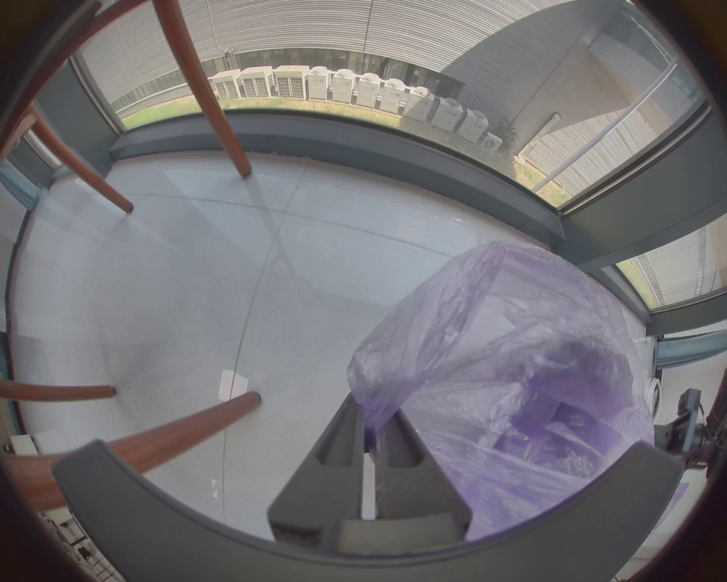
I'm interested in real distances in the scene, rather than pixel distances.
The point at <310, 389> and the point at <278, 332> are 9.9 cm apart.
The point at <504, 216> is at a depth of 37.1 cm.
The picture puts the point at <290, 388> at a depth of 26.7 cm.
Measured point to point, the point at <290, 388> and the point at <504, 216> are 54.1 cm apart.
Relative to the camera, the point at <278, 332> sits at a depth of 28.2 cm.
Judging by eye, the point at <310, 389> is 27.1 cm from the camera.
